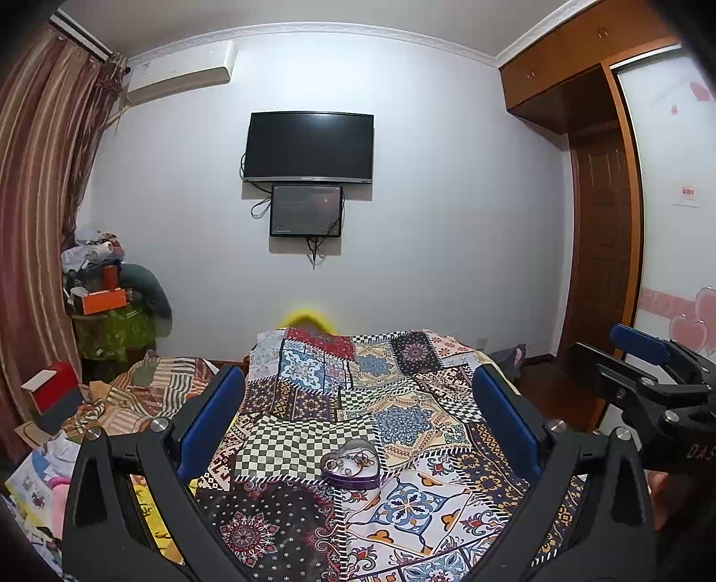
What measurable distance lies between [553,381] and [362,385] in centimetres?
184.4

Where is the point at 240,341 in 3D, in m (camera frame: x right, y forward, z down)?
(-0.738, 1.579, 0.327)

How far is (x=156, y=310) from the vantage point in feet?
4.466

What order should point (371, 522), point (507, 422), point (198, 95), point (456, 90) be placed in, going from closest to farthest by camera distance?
point (507, 422), point (371, 522), point (198, 95), point (456, 90)

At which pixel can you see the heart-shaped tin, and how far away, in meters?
[350, 466], 0.387 meters

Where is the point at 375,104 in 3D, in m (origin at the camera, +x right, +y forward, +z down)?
(0.104, 1.449, -1.153)

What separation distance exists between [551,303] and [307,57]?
8.640ft

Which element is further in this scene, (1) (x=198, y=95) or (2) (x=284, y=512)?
(1) (x=198, y=95)

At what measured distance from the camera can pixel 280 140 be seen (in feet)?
4.415

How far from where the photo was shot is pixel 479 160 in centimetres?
160.8

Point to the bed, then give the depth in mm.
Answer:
[402, 403], 595 mm

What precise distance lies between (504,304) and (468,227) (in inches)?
25.21

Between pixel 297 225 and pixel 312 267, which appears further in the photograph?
pixel 312 267

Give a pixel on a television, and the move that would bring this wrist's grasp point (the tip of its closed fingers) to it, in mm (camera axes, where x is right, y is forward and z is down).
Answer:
(309, 148), offset (-277, 1249, -818)

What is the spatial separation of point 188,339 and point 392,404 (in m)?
1.506

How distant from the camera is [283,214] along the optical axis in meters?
1.425

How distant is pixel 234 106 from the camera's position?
131.7 cm

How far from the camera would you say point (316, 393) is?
675mm

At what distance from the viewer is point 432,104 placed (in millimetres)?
1495

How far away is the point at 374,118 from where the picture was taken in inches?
57.74
